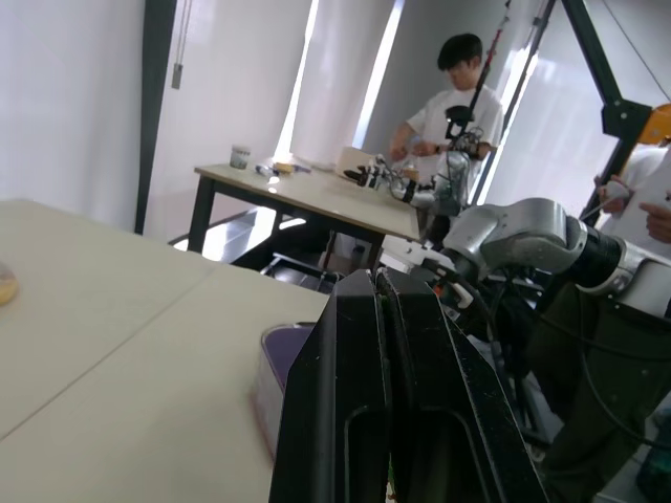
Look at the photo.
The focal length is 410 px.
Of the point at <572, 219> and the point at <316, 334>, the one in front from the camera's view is the point at <316, 334>.
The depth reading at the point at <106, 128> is 1020 millimeters.
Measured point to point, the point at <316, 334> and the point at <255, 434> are 349 millimeters apart.
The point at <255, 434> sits 377 millimeters from the camera.
